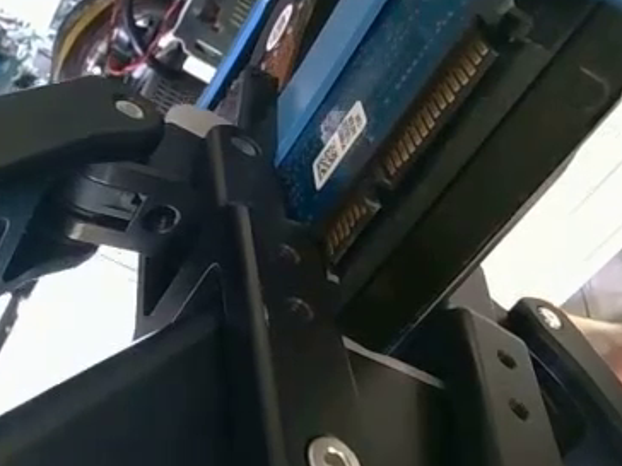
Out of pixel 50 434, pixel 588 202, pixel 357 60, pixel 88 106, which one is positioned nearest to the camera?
pixel 50 434

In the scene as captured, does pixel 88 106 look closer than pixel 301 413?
No

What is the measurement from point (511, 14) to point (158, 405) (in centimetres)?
6.7

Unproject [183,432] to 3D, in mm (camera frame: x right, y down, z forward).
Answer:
(-13, 20, 72)

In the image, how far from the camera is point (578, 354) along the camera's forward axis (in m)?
0.116

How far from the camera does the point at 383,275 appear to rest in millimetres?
109

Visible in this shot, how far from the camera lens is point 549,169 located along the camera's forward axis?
3.73 inches

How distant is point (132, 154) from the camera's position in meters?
0.103

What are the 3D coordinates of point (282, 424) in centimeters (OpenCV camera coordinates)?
(-0.3, 1.9, 6.8)

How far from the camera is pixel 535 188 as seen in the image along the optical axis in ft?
0.317

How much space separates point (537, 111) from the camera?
0.303 feet

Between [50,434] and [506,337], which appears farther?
[506,337]

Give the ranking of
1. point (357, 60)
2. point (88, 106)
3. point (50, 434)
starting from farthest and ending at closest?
point (357, 60)
point (88, 106)
point (50, 434)

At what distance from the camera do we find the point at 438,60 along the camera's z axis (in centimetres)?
10.0

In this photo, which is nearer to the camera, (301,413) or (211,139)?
(301,413)

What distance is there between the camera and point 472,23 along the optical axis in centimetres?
9.5

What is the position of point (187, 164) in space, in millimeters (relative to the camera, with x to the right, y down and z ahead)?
(-20, -11, 111)

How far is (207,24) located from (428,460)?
0.205 m

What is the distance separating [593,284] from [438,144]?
686mm

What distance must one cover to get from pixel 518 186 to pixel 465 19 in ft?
0.084

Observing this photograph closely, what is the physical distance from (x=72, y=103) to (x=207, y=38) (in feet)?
0.545

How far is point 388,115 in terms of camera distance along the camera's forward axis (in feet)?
0.354
